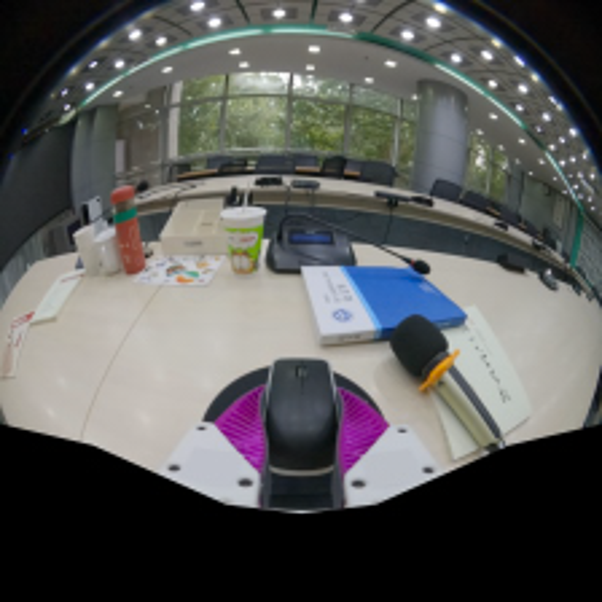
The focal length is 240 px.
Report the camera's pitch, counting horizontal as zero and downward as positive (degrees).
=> 36
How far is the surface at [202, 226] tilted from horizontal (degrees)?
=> 27
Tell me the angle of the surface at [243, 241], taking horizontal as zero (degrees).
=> 88
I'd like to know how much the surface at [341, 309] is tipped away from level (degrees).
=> 2
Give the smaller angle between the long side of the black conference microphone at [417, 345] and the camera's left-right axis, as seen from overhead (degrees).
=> 53
